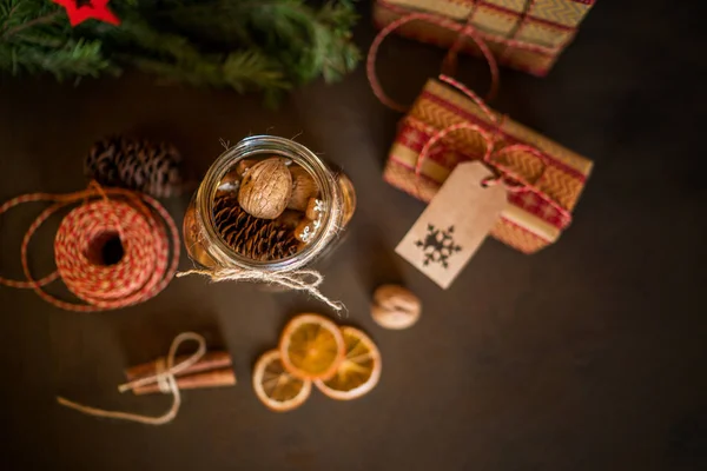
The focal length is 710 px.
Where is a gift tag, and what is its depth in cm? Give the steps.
Location: (454, 224)
Edge pixels: (422, 271), (489, 170)
Apparent size = sqrt((489 - 422)^2 + (271 - 170)^2) = 121 px
Physical size: about 8.8 cm
Depth = focal length * physical size / apparent size = 710 * 8.8 / 121 = 51.6 cm
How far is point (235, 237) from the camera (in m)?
0.434
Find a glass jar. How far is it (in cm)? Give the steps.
Location: (258, 148)
Edge pixels: (184, 229), (352, 185)
Apparent size = sqrt((352 - 184)^2 + (229 - 185)^2) = 174 px
Physical size: about 10.6 cm
Depth = focal length * physical size / apparent size = 710 * 10.6 / 174 = 43.3 cm
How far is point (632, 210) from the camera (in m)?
0.569
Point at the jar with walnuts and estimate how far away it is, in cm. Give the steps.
Location: (266, 207)
Edge pixels: (184, 230), (352, 185)
Apparent size = sqrt((352 - 184)^2 + (230 - 185)^2) = 174 px
Physical size: about 10.7 cm
Depth = focal length * physical size / apparent size = 710 * 10.7 / 174 = 43.7 cm
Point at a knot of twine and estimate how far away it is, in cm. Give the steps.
Location: (273, 279)
Edge pixels: (177, 273), (343, 304)
Apparent size = sqrt((343 - 177)^2 + (304 - 273)^2) = 169 px
Physical size: about 10.8 cm
Depth = focal length * physical size / apparent size = 710 * 10.8 / 169 = 45.4 cm
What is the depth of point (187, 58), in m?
0.530
